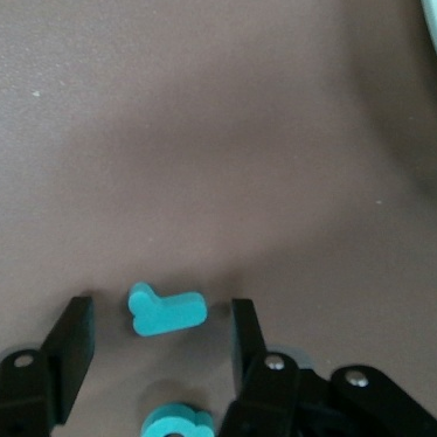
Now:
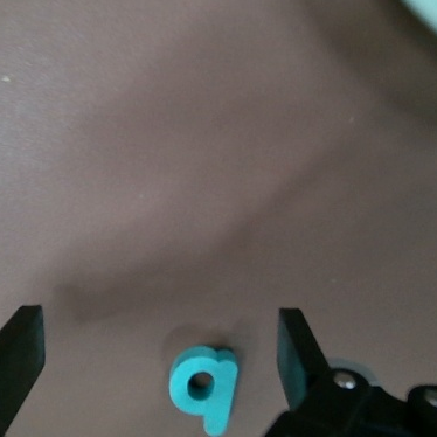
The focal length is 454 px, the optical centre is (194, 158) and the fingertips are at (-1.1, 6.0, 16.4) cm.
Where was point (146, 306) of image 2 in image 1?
[132, 352]
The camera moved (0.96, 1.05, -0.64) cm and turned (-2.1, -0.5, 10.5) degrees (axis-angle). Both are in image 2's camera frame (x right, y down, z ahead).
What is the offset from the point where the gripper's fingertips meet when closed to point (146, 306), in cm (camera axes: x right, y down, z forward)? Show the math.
Same point in image 1: (132, 352)
Lens distortion: small
With the camera's turn undone = (132, 352) rotated by (2.1, 0.5, -10.5) degrees = (171, 340)
Disparity in y = 340 − 306 = 34 px
Pixels from centre = 340 − 158 = 182 px
Depth = (focal length × move down − pixels from centre × move ahead) ÷ disparity = (454 × 1.05 − 182 × (-0.64)) ÷ 34 = (476.7 − (-116.48)) ÷ 34 = 593.18 ÷ 34 = 17.4 cm
Right of the camera = (x − centre x) × depth ÷ focal length = (146 − 194) × 17.4 ÷ 454 = -1.8 cm
Down from the camera = (y − centre y) × depth ÷ focal length = (306 − 158) × 17.4 ÷ 454 = 5.7 cm
Offset = (right, down, depth) − fingertips = (-1.8, 5.7, 17.4) − (-1.1, 6.0, 16.4) = (-0.7, -0.3, 1.0) cm
Between the fingers? maybe
